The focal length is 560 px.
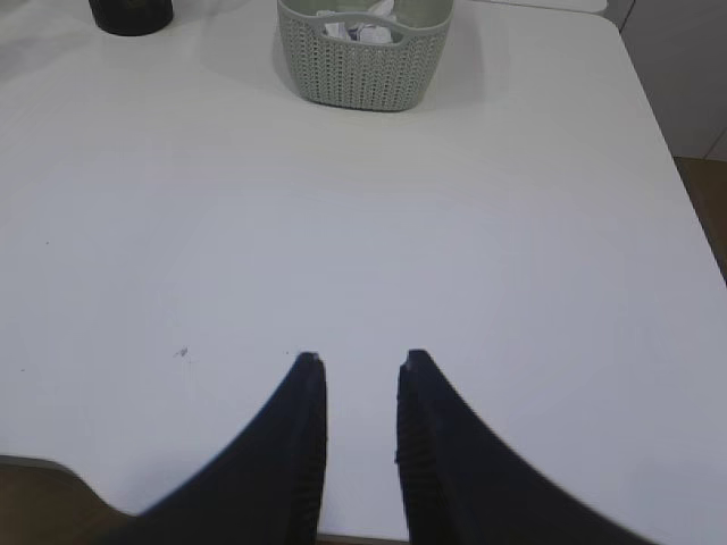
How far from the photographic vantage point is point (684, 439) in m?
0.344

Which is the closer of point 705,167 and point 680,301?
point 680,301

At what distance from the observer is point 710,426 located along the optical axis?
0.351 meters

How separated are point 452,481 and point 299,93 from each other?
49.8 cm

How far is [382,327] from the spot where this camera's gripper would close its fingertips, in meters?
0.258

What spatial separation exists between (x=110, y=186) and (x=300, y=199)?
0.484ft

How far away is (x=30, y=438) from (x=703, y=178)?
1.674 metres

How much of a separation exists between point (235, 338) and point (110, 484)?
106 mm

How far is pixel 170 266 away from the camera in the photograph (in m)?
0.397

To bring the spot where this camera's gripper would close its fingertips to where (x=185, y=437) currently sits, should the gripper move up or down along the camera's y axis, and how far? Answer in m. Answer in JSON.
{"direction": "down", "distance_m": 0.082}

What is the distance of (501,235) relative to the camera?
437mm

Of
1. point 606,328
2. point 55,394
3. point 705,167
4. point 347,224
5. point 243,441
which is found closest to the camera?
point 243,441

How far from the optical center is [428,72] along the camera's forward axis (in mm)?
492

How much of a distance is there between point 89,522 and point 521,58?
0.556m

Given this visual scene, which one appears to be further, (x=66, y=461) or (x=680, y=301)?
(x=680, y=301)

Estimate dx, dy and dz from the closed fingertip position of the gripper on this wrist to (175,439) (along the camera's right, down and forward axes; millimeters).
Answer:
(-108, 83, 201)

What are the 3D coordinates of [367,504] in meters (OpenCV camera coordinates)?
(0.001, 0.140, 0.309)

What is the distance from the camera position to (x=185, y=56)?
55.4 cm

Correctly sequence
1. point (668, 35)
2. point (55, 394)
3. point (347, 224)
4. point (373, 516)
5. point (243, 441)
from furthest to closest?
point (668, 35), point (347, 224), point (55, 394), point (373, 516), point (243, 441)

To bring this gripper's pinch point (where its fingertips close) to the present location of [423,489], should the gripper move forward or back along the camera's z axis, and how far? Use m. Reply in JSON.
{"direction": "back", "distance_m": 0.032}

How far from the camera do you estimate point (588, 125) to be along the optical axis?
1.751ft

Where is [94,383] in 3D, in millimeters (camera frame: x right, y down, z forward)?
(-164, 80, 340)

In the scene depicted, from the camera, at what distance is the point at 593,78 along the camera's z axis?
0.582 metres

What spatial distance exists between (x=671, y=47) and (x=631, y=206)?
104.5cm

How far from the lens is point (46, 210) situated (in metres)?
0.419

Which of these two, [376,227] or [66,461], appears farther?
[376,227]

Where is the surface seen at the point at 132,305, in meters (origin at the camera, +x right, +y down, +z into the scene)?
(-0.156, 0.037, 0.374)
